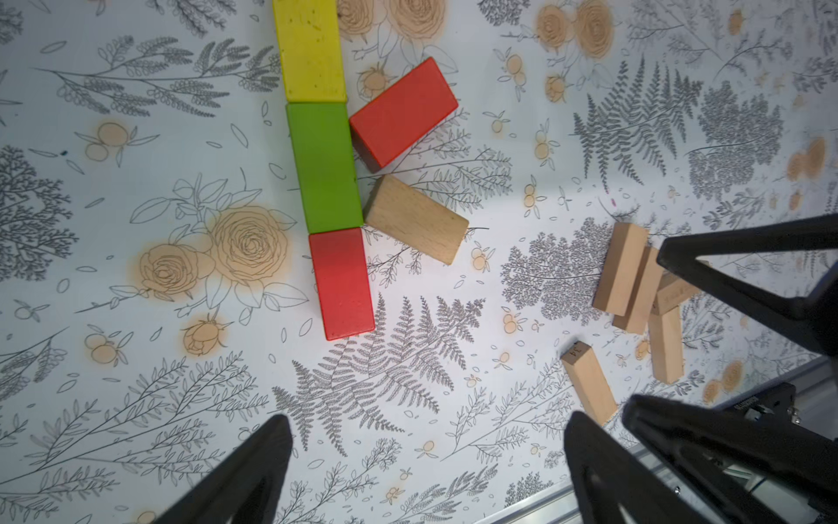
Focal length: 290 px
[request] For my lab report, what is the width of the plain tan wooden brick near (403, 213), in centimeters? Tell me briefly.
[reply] The physical width of the plain tan wooden brick near (403, 213) comes out to 2.9 cm.
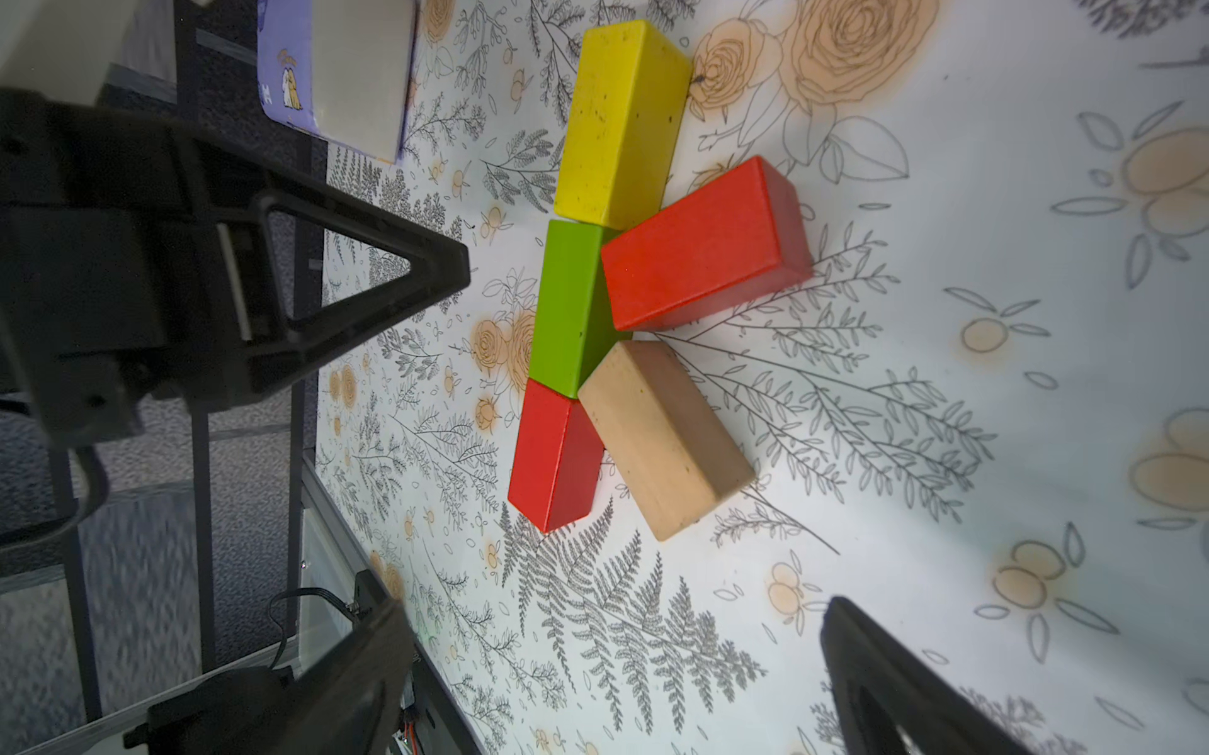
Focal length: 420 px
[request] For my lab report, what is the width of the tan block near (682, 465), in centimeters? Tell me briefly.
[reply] The physical width of the tan block near (682, 465) comes out to 3.8 cm.
